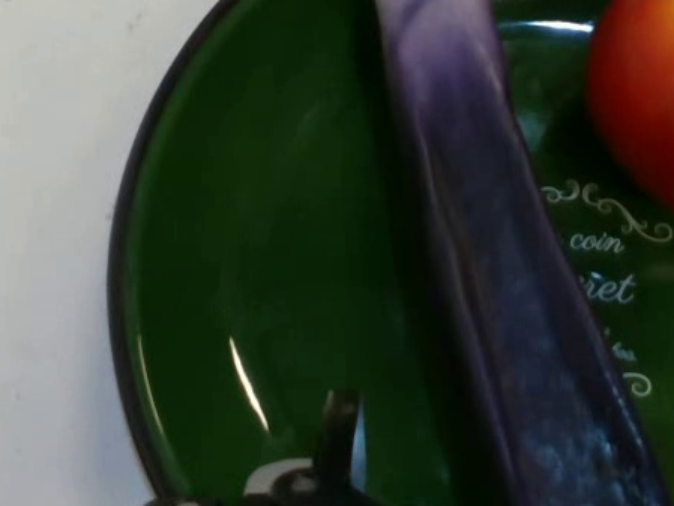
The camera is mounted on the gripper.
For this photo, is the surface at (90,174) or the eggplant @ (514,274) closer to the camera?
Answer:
The eggplant @ (514,274)
